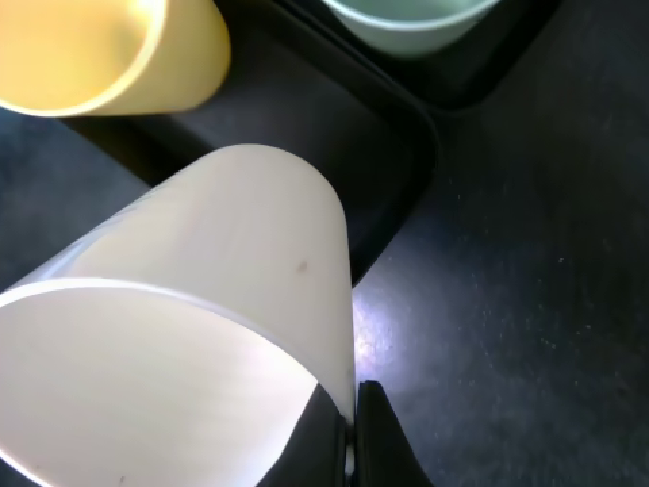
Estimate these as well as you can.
Along the camera's viewing axis, point (x=537, y=107) is 20 cm out.
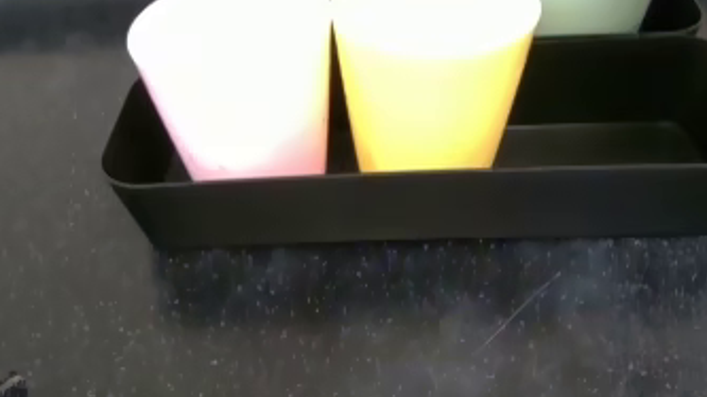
Along the camera's viewing axis, point (x=230, y=20) is 27 cm out.
